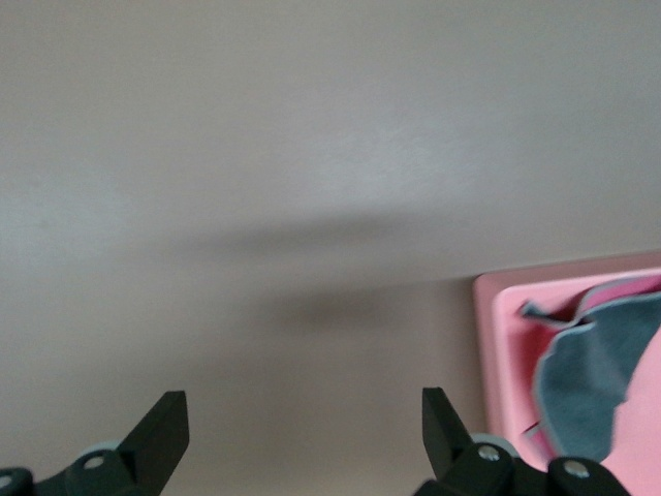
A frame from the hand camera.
The depth at the point at [443, 436] is 4.7 inches.
The depth at the cloth seen at [594, 376] is 15.8 inches.
The depth at the bin seen at [495, 340] is 14.8 inches.
The depth at the point at [596, 198] is 15.6 inches.
